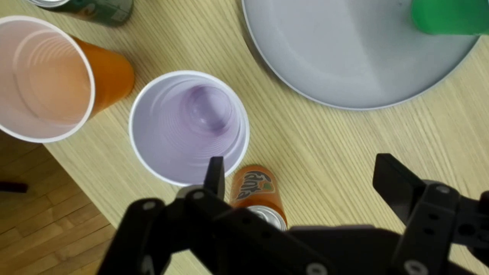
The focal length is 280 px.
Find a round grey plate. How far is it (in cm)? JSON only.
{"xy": [324, 53], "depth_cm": 31.2}
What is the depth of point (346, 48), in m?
0.311
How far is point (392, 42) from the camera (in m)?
0.309
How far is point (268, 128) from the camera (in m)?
0.334
